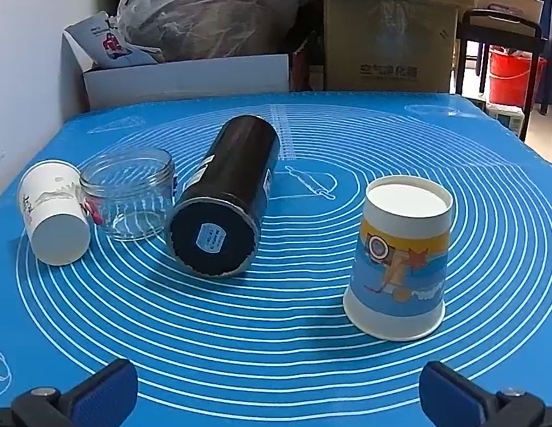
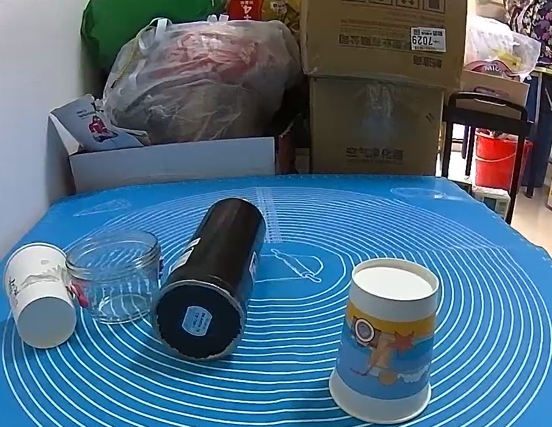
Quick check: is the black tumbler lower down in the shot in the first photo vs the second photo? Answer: No.
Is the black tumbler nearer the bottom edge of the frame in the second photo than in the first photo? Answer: Yes.
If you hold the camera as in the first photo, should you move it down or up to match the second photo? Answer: Up.
